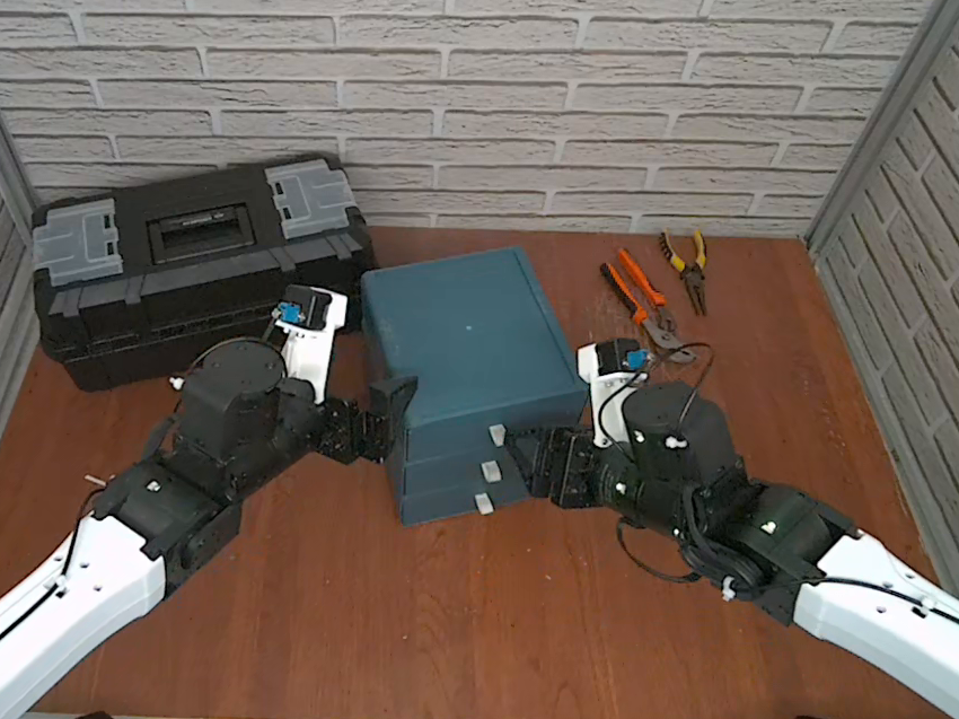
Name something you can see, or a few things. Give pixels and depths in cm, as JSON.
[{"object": "teal bottom drawer", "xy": [477, 497], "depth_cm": 92.3}, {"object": "orange handled pliers", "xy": [663, 332], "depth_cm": 111.7}, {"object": "yellow handled pliers", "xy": [692, 271], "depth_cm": 118.8}, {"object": "black plastic toolbox", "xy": [150, 285], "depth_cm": 94.2}]
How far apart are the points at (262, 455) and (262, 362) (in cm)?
8.3
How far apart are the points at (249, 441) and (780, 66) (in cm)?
86.6
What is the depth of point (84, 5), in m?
0.99
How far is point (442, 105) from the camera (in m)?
1.10
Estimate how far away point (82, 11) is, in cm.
99.3
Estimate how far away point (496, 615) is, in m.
0.88
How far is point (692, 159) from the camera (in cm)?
116.4
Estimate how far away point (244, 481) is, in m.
0.61
